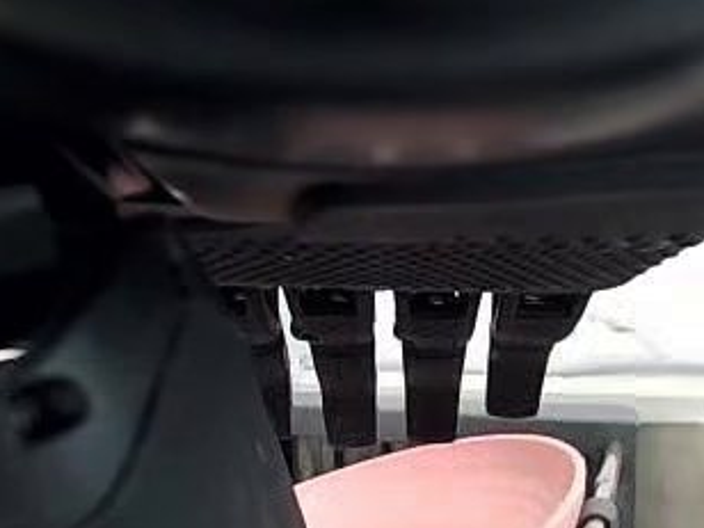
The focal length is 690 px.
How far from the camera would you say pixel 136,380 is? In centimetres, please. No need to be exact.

5

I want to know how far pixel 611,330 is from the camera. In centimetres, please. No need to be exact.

47

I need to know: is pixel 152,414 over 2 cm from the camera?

yes

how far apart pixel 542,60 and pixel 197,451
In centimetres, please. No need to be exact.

4

